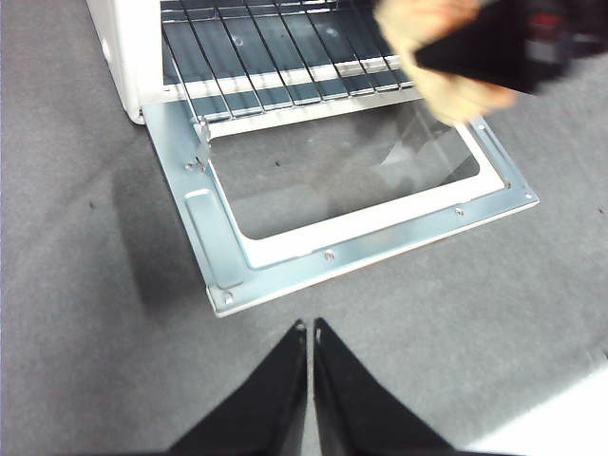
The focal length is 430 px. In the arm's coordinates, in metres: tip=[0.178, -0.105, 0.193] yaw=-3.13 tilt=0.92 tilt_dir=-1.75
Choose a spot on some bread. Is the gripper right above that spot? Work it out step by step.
Bread: pixel (450, 93)
Spot straight below the gripper: (246, 406)
Offset right in the image: about 0.100 m
Offset up in the image: about 0.166 m
Image right, in the arm's axes = (cos(yaw), sin(yaw)) = (cos(-3.13), sin(-3.13)) = (-1.000, -0.012)
Image up, in the arm's axes = (-sin(yaw), cos(yaw)) = (0.012, -1.000)
Move = offset right * image right + offset up * image up = 0.100 * (-1.000, -0.012) + 0.166 * (0.012, -1.000) = (-0.098, -0.167) m
Goal = tip + move = (0.178, -0.105) + (-0.098, -0.167) = (0.080, -0.272) m
Length of the move = sqrt((-0.098)^2 + (-0.167)^2) = 0.194 m
Lined up (within 0.02 m)? 0.194 >= 0.02, so no
